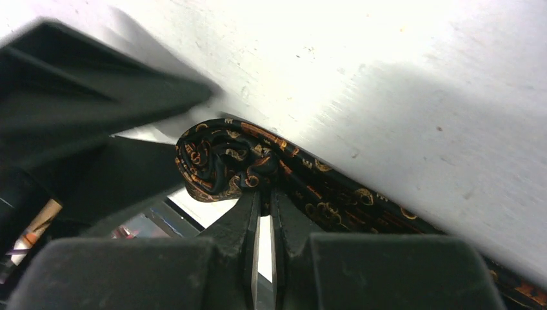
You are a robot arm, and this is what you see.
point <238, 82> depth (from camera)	12.3 centimetres
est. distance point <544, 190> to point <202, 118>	14.5 centimetres
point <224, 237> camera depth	7.6 centimetres
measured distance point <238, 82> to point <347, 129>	5.2 centimetres
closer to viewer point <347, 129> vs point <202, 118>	point <347, 129>
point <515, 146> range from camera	7.3 centimetres
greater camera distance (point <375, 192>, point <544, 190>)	point <375, 192>
